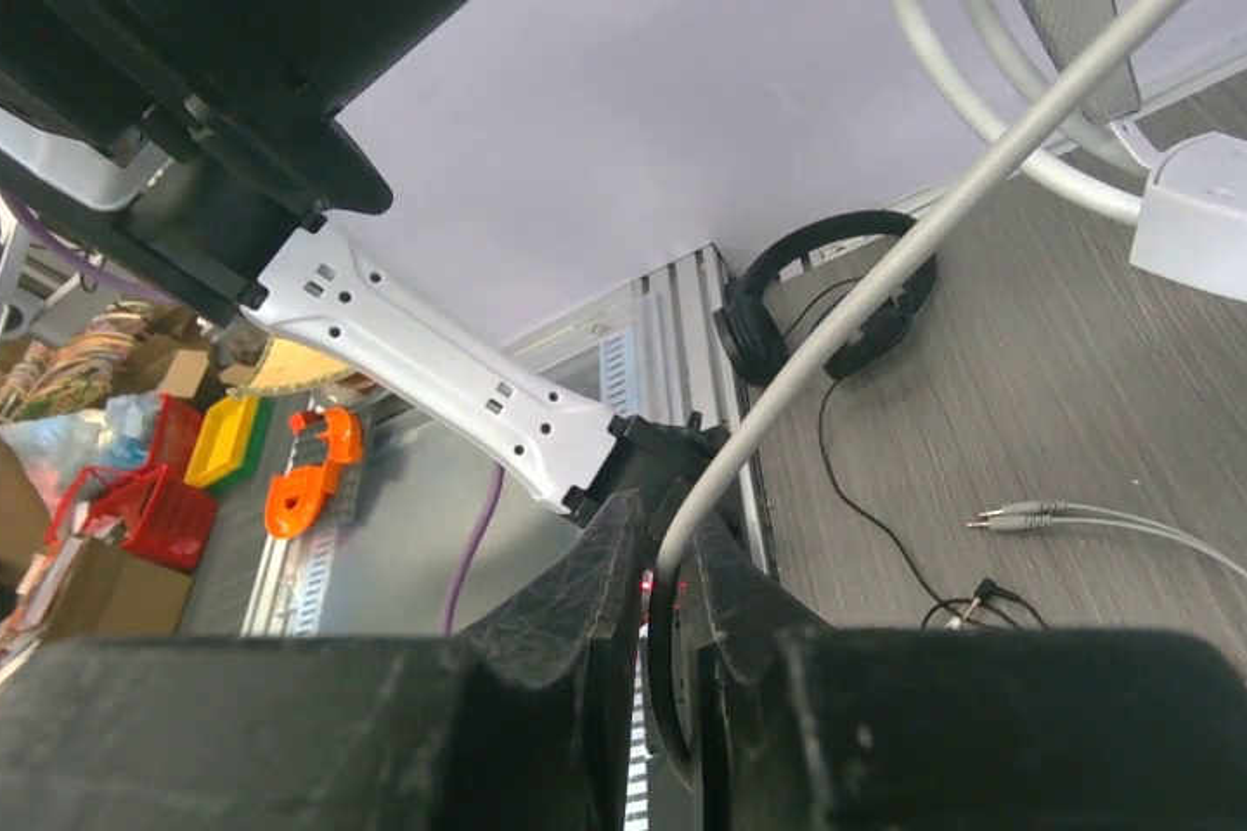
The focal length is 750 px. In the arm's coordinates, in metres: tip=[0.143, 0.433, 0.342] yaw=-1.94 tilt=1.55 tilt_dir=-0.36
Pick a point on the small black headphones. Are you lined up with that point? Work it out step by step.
Small black headphones: at (749, 333)
Where the gripper would land if lowered vertically: (973, 814)
Offset right in the picture ≈ -0.070 m
Offset up in the picture ≈ 0.315 m
Picture right, in the arm's axes = (cos(yaw), sin(yaw)) = (cos(-1.94), sin(-1.94)) = (-0.361, -0.933)
Picture up, in the arm's axes = (-sin(yaw), cos(yaw)) = (0.933, -0.361)
Move = offset right × picture right + offset up × picture up = -0.070 × (-0.361, -0.933) + 0.315 × (0.933, -0.361) = (0.319, -0.048) m
Goal = tip + move = (0.143, 0.433) + (0.319, -0.048) = (0.462, 0.385) m
Length of the move = √(0.319² + (-0.048)²) = 0.323 m
Lined up (within 0.02 m)? 0.323 ≥ 0.02, so no
